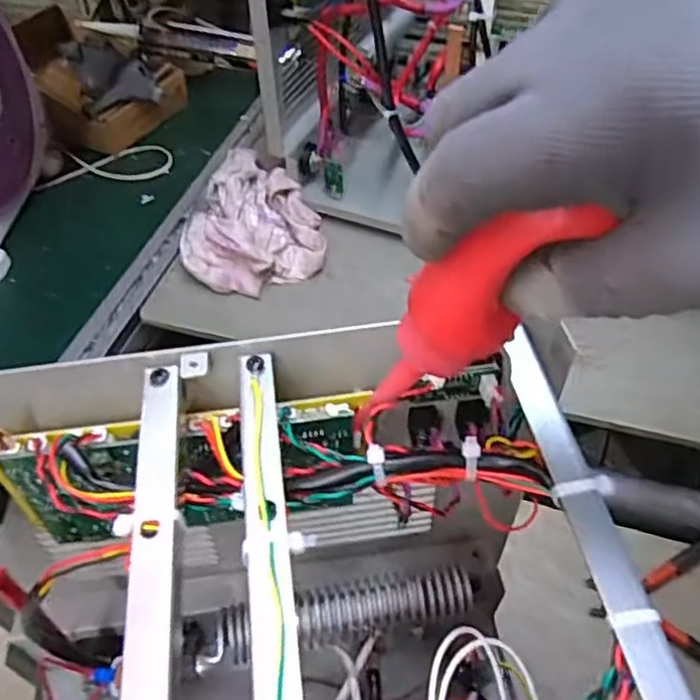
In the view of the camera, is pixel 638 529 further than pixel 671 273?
Yes

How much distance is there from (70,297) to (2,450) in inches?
20.60

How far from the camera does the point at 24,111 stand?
32.37 inches

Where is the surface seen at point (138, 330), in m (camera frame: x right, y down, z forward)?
(-0.235, -0.022, 0.724)

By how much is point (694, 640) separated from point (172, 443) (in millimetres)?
435

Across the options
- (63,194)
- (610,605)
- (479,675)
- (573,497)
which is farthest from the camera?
(63,194)

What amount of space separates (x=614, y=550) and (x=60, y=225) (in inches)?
31.67

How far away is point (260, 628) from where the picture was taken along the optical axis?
0.682ft

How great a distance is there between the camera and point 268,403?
0.870 ft

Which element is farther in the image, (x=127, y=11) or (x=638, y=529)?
(x=127, y=11)

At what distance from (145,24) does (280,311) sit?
554 mm

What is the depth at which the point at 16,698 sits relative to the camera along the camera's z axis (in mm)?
449

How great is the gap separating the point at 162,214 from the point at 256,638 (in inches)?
29.29

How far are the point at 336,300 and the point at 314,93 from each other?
0.266m

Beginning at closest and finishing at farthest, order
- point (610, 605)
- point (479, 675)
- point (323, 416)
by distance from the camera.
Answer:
1. point (610, 605)
2. point (323, 416)
3. point (479, 675)

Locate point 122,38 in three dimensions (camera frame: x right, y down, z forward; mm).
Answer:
(-347, -474, 978)

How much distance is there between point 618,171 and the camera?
152 millimetres

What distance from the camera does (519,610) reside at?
1.689 feet

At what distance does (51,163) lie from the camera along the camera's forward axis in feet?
2.929

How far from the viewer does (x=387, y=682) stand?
439 mm

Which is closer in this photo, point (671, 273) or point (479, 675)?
point (671, 273)

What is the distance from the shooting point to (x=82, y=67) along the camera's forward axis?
973 millimetres

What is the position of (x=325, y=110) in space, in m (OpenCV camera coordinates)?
(-0.030, -0.290, 0.788)
